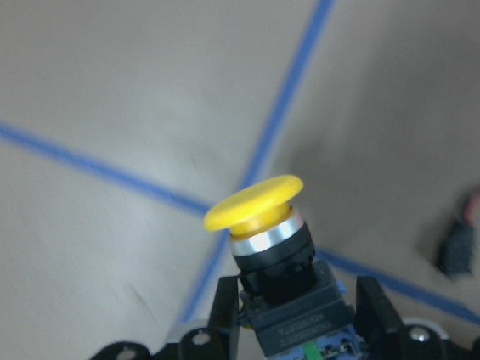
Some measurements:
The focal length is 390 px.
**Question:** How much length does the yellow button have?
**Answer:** Approx. 0.037 m

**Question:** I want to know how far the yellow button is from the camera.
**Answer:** Approx. 0.133 m

